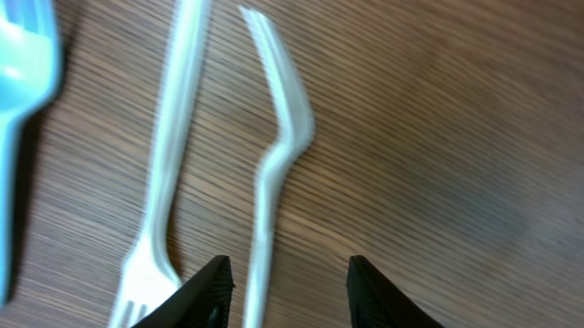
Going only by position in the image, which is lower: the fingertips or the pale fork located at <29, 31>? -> the fingertips
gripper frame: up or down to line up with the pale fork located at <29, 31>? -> up
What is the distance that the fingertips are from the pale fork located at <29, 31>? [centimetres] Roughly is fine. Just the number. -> 13
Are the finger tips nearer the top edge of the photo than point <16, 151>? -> no
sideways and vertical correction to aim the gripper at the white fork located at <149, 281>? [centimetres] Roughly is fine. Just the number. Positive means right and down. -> -7, +4
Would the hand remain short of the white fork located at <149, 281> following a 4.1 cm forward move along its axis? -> no
